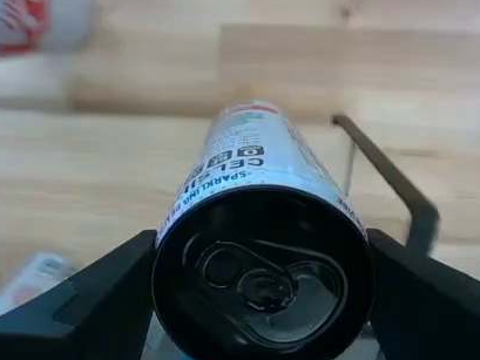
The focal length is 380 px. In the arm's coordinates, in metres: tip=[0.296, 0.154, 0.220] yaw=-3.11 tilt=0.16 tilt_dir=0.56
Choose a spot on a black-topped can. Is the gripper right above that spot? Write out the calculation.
Black-topped can: pixel (263, 276)
Going straight down, the gripper lands at: (262, 252)
Offset right in the image ≈ 0.001 m
Offset up in the image ≈ 0.005 m (measured parallel to the ground, though from here the point appears below the landing spot)
Image right, in the arm's axes = (cos(yaw), sin(yaw)) = (cos(-3.11), sin(-3.11)) = (-1.000, -0.032)
Image up, in the arm's axes = (-sin(yaw), cos(yaw)) = (0.032, -1.000)
Move = offset right × image right + offset up × image up = 0.001 × (-1.000, -0.032) + 0.005 × (0.032, -1.000) = (-0.001, -0.005) m
Target = tip + move = (0.296, 0.154) + (-0.001, -0.005) = (0.295, 0.149) m
Length of the move = √((-0.001)² + (-0.005)²) = 0.005 m
Lined up (within 0.02 m)? 0.005 < 0.02, so yes
